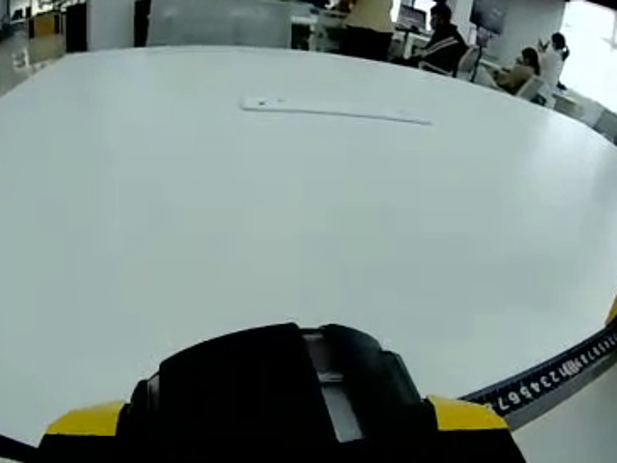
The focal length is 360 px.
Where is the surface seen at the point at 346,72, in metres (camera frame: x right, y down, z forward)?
(0.084, -0.342, 0.719)

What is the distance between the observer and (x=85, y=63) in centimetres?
63.9

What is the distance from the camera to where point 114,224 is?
0.23 m

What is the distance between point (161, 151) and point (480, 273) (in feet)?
0.98

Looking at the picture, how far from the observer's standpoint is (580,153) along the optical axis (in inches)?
24.54

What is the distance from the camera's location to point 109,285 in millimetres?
187

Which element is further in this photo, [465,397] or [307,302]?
[307,302]

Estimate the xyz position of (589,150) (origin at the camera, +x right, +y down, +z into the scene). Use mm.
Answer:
(700, -198, 676)

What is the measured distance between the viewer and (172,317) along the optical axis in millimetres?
178

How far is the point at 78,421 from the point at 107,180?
24.7cm

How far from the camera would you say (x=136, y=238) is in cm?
22.2

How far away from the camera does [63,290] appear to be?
175mm

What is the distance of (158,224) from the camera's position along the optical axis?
237 millimetres

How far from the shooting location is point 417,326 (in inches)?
7.77

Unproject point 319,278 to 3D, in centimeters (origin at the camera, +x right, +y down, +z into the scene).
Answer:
(0.7, 2.9, 21.8)

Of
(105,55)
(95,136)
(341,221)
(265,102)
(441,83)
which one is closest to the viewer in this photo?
(341,221)

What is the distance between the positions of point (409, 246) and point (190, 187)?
17.7 cm

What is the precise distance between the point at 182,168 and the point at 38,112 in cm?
31.0

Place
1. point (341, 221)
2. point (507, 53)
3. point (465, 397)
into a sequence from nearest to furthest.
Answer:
point (465, 397) → point (341, 221) → point (507, 53)

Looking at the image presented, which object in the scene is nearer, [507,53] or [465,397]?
[465,397]

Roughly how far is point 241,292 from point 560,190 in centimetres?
44.8

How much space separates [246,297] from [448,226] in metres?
0.18

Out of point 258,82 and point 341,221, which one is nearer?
point 341,221
